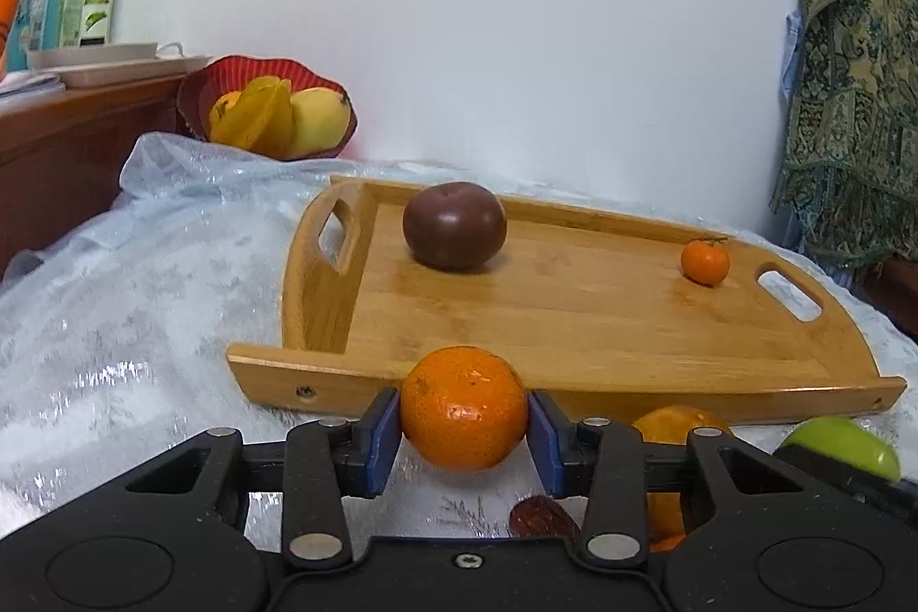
Provide the 3D position vector of the patterned shawl in the camera's frame, axes x forward, y left, z up, in metres.
(0.619, -0.737, 0.319)
